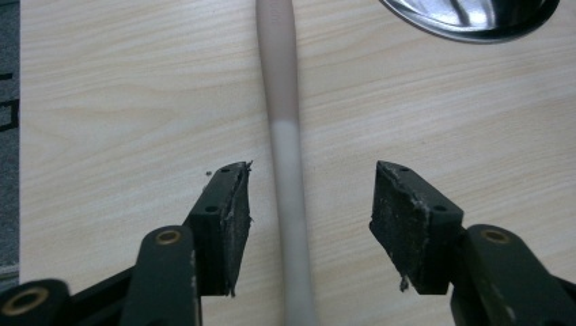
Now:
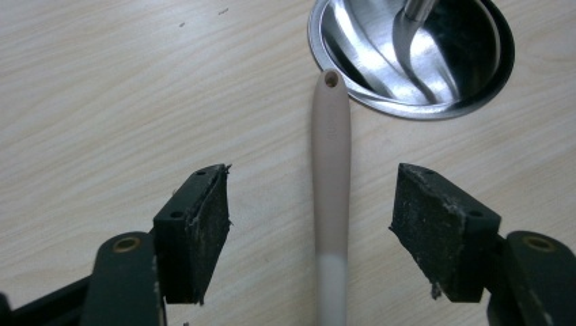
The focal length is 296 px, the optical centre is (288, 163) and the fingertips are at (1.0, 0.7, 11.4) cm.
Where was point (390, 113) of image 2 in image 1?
[425, 28]
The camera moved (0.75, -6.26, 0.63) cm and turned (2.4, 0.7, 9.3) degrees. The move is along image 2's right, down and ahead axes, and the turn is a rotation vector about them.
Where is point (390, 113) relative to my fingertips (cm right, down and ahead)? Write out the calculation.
Match in image 1: (425, 28)
Lens distortion: small
Corrected for the turn = (425, 28) rotated by (-2.4, -0.7, -9.3) degrees = (396, 24)
Disparity in y = 24 - 113 = -89 px
Pixels from centre = 24 - 163 = -139 px
Depth = (focal length * move down - pixels from centre * move ahead) / disparity = (296 * (-6.26) - (-139) * 0.63) / (-89) = (-1852.96 - (-87.57)) / (-89) = -1765.39 / (-89) = 19.8 cm
Right of the camera = (x - centre x) * depth / focal length = (390 - 288) * 19.8 / 296 = 6.8 cm
Down from the camera = (y - centre y) * depth / focal length = (113 - 163) * 19.8 / 296 = -3.3 cm
From the fingertips = (right, down, depth) - fingertips = (6.8, -3.3, 19.8) - (1.0, 0.7, 11.4) = (5.8, -4.0, 8.4) cm
Between the fingers? no
